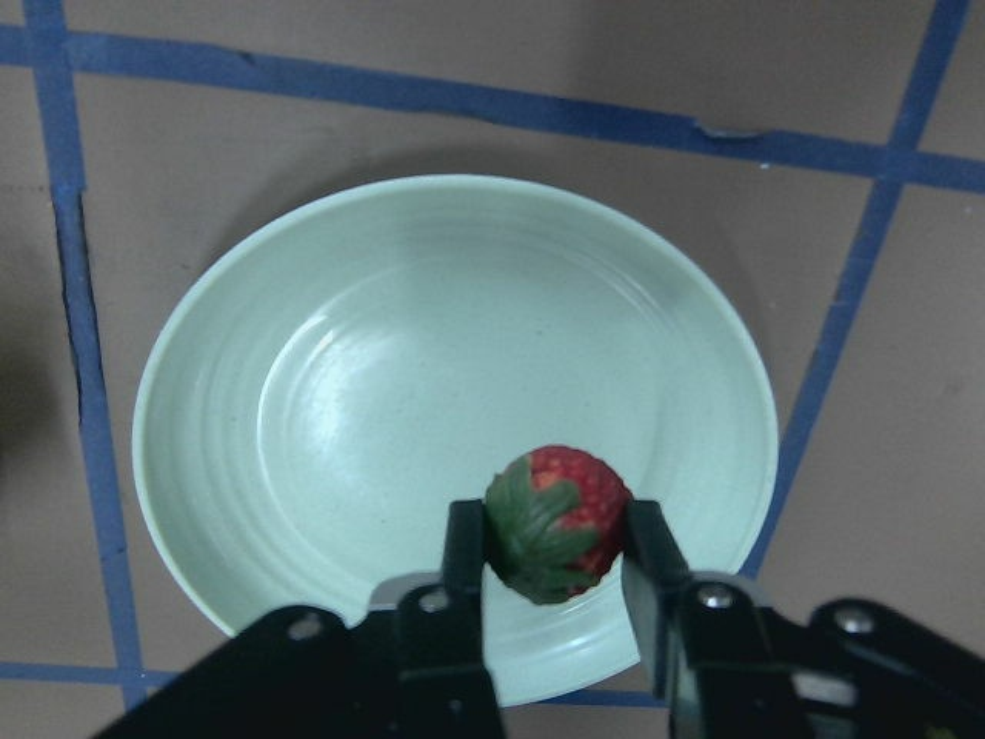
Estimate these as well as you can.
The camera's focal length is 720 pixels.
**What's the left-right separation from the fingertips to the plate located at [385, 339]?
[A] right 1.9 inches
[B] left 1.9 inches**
B

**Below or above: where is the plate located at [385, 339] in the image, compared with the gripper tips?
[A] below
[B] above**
B

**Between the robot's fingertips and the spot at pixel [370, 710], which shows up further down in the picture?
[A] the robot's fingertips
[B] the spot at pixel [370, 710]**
B

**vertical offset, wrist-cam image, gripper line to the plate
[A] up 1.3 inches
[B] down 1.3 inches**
A

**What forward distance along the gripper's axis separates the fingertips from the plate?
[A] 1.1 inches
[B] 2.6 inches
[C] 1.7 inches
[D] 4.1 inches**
B

